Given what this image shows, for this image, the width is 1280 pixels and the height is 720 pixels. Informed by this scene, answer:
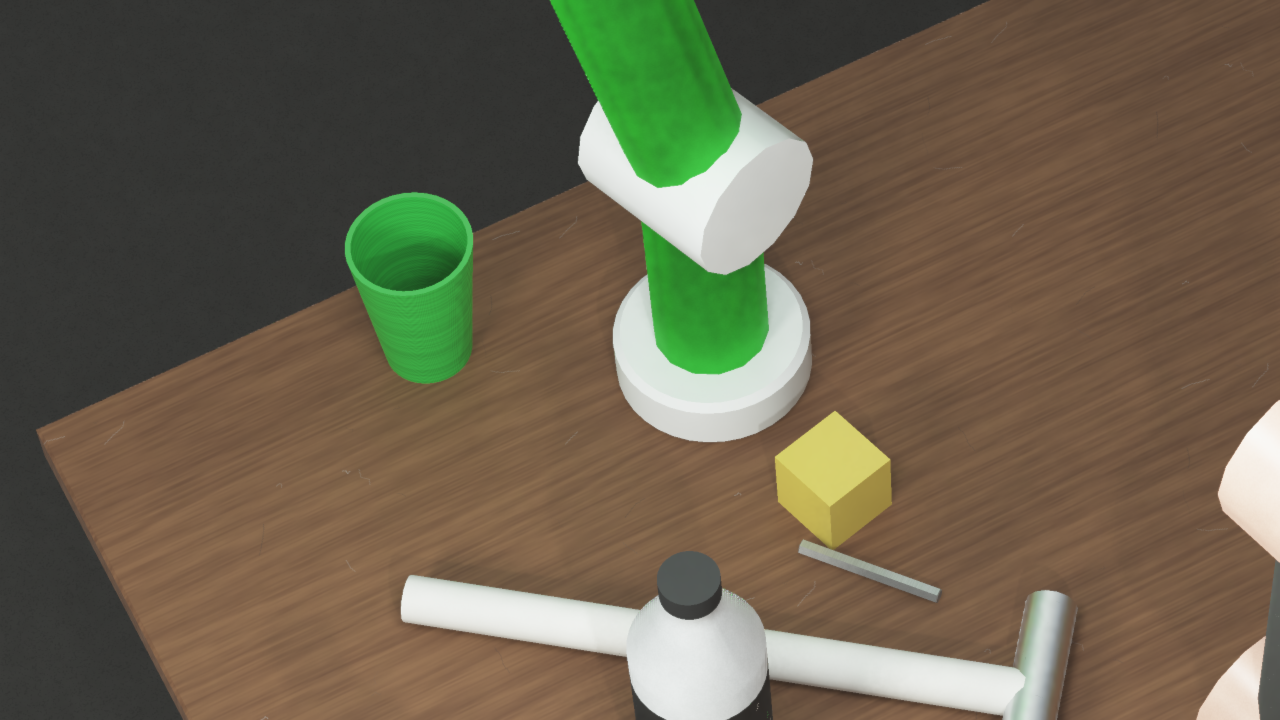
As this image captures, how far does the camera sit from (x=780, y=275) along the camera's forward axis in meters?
2.187

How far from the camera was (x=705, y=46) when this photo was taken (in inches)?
76.36

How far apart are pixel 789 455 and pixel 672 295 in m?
0.104

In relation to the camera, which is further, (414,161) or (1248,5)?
(414,161)

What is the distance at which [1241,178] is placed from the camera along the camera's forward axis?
88.37 inches

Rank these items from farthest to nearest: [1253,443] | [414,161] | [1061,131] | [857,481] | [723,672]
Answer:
[414,161] → [1061,131] → [857,481] → [723,672] → [1253,443]

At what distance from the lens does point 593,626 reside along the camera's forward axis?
6.816 ft

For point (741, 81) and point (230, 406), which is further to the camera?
point (741, 81)

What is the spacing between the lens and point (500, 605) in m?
2.087

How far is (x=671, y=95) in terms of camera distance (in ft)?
6.341

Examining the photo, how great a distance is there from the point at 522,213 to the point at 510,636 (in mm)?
285

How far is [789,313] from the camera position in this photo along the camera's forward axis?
217.0 cm

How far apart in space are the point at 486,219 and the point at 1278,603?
1563 millimetres

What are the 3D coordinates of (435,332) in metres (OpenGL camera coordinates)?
(-0.109, 0.015, -2.157)

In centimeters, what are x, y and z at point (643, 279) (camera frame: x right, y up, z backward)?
(0.2, 4.4, -219.1)

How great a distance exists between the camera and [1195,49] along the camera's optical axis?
230.0 cm

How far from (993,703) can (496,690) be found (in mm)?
257

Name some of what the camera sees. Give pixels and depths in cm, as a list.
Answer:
- block (833, 480): 209.7 cm
- cup (416, 282): 220.6 cm
